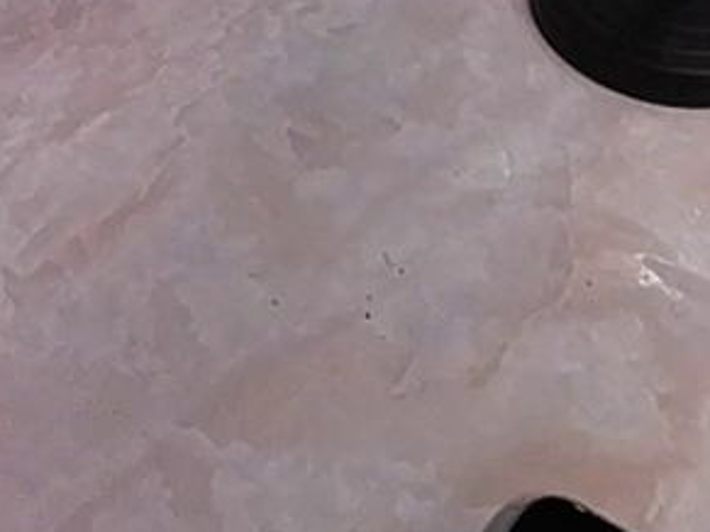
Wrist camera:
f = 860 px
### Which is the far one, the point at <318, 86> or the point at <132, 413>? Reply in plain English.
Seen from the camera, of the point at <318, 86> and the point at <132, 413> the further one is the point at <318, 86>.

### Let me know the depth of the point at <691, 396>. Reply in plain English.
The picture puts the point at <691, 396> at a depth of 23.4 cm.

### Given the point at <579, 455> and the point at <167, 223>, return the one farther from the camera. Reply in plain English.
Of the point at <579, 455> and the point at <167, 223>, the camera is farther from the point at <167, 223>.

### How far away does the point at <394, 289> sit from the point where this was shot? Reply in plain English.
The range from the camera to the point at <394, 289> is 26.2 cm.

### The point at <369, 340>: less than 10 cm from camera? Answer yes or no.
No.

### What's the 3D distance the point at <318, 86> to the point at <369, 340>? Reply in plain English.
Measured in 3D, the distance from the point at <318, 86> to the point at <369, 340> is 10.4 cm.

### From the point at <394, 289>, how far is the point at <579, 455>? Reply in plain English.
The point at <394, 289> and the point at <579, 455> are 7.5 cm apart.

